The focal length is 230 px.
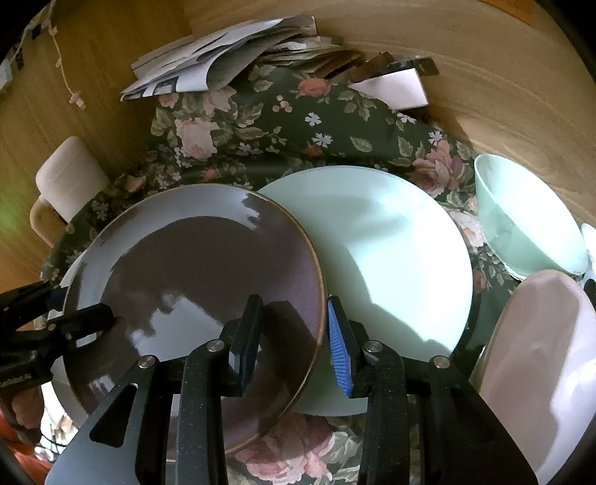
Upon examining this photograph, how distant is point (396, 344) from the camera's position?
0.117 m

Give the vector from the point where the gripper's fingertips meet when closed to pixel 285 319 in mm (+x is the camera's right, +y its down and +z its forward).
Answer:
(-4, 1, -14)

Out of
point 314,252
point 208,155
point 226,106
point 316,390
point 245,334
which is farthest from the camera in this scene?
point 208,155

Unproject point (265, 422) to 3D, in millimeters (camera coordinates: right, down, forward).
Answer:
(-11, 75, 77)

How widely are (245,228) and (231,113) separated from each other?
0.103m

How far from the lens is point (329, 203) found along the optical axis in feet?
0.615

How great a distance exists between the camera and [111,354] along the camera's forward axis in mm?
108

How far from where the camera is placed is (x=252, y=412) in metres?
0.082

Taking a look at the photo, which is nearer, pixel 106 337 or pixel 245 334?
pixel 245 334

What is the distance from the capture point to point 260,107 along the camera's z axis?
0.158 metres

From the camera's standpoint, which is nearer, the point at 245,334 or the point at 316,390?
the point at 245,334

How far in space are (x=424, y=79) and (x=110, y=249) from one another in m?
0.344

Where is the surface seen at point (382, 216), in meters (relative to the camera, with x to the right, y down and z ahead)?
(0.072, -0.025, 0.171)

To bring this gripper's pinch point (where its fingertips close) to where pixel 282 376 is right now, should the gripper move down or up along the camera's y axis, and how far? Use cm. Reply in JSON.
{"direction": "down", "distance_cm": 2.2}

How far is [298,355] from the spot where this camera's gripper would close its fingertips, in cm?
3.3

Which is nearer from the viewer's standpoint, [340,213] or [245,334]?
[245,334]

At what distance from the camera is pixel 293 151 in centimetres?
19.1

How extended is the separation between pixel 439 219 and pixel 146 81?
0.961 ft

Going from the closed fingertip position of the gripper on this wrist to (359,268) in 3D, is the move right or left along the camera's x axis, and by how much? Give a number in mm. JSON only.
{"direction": "right", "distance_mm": 45}

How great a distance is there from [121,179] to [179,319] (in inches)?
8.45

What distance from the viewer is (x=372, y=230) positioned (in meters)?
0.167

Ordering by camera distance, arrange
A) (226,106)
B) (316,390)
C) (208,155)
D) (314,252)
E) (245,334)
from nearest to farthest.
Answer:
(245,334), (316,390), (314,252), (226,106), (208,155)

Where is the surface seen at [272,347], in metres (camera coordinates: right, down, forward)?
(-0.010, 0.049, 0.106)

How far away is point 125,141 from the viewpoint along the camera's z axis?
0.239m

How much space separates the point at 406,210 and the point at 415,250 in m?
0.034

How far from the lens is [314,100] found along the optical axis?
0.144m

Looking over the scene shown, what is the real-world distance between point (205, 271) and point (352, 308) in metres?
0.100
